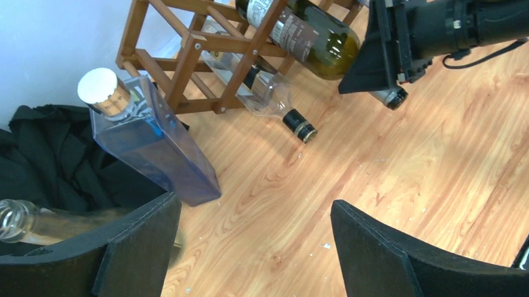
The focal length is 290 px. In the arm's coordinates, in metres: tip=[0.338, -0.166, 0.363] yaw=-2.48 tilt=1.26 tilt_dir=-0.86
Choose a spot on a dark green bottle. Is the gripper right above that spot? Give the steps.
Dark green bottle: pixel (309, 33)
Where the gripper would land: (286, 258)
Error right in the picture ≈ 0.044 m
Error up in the picture ≈ 0.273 m
Picture right, in the arm's axes = (cos(yaw), sin(yaw)) = (cos(-2.48), sin(-2.48)) = (-0.789, -0.614)
Picture up, in the arm's axes = (-sin(yaw), cos(yaw)) = (0.614, -0.789)
Move = error right * picture right + error up * picture up = 0.044 * (-0.789, -0.614) + 0.273 * (0.614, -0.789) = (0.133, -0.242) m
Goal = tip + move = (0.338, -0.166) + (0.133, -0.242) = (0.471, -0.408) m
Length of the move = sqrt(0.133^2 + (-0.242)^2) = 0.276 m
Lined up (within 0.02 m)? 0.276 >= 0.02, so no
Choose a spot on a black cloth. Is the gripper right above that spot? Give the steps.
Black cloth: pixel (40, 164)
Where the gripper would land: (286, 258)
Error right in the picture ≈ -0.360 m
Error up in the picture ≈ 0.120 m
Picture right, in the arm's axes = (cos(yaw), sin(yaw)) = (cos(-2.48), sin(-2.48)) = (-0.789, -0.614)
Picture up, in the arm's axes = (-sin(yaw), cos(yaw)) = (0.614, -0.789)
Move = error right * picture right + error up * picture up = -0.360 * (-0.789, -0.614) + 0.120 * (0.614, -0.789) = (0.358, 0.126) m
Goal = tip + move = (0.338, -0.166) + (0.358, 0.126) = (0.696, -0.040) m
Length of the move = sqrt(0.358^2 + 0.126^2) = 0.380 m
Lined up (within 0.02 m)? 0.380 >= 0.02, so no
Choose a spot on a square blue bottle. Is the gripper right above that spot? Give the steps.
Square blue bottle: pixel (139, 132)
Where the gripper would land: (286, 258)
Error right in the picture ≈ -0.118 m
Error up in the picture ≈ 0.086 m
Picture right, in the arm's axes = (cos(yaw), sin(yaw)) = (cos(-2.48), sin(-2.48)) = (-0.789, -0.614)
Picture up, in the arm's axes = (-sin(yaw), cos(yaw)) = (0.614, -0.789)
Move = error right * picture right + error up * picture up = -0.118 * (-0.789, -0.614) + 0.086 * (0.614, -0.789) = (0.146, 0.005) m
Goal = tip + move = (0.338, -0.166) + (0.146, 0.005) = (0.484, -0.161) m
Length of the move = sqrt(0.146^2 + 0.005^2) = 0.146 m
Lined up (within 0.02 m)? 0.146 >= 0.02, so no
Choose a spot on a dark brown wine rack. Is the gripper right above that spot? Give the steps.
Dark brown wine rack: pixel (135, 60)
Where the gripper would land: (286, 258)
Error right in the picture ≈ -0.209 m
Error up in the picture ≈ 0.263 m
Picture right, in the arm's axes = (cos(yaw), sin(yaw)) = (cos(-2.48), sin(-2.48)) = (-0.789, -0.614)
Picture up, in the arm's axes = (-sin(yaw), cos(yaw)) = (0.614, -0.789)
Move = error right * picture right + error up * picture up = -0.209 * (-0.789, -0.614) + 0.263 * (0.614, -0.789) = (0.326, -0.079) m
Goal = tip + move = (0.338, -0.166) + (0.326, -0.079) = (0.664, -0.245) m
Length of the move = sqrt(0.326^2 + (-0.079)^2) = 0.335 m
Lined up (within 0.02 m)? 0.335 >= 0.02, so no
